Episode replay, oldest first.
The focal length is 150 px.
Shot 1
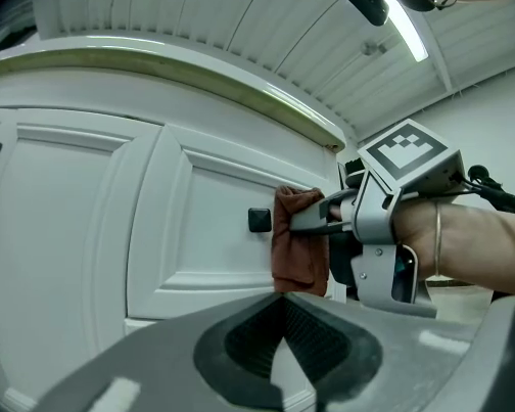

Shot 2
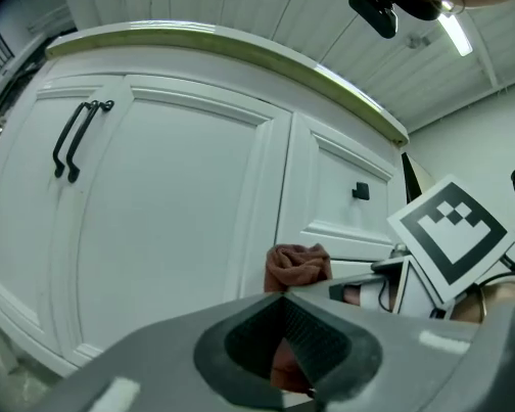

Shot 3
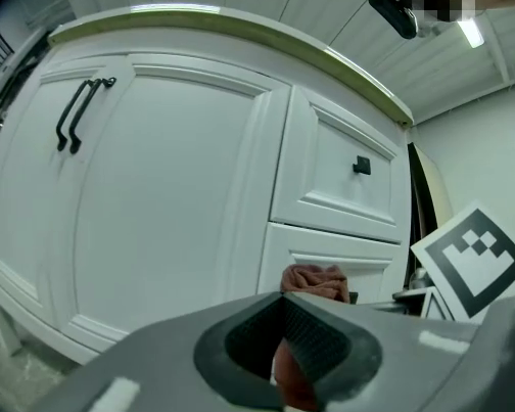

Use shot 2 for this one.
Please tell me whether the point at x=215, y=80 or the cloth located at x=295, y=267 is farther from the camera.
The point at x=215, y=80
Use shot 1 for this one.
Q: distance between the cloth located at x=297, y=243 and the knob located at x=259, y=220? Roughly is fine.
0.06 m
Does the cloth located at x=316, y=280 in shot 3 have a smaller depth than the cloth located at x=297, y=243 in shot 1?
Yes
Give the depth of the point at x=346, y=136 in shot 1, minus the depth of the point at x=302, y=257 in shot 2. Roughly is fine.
2.15 m
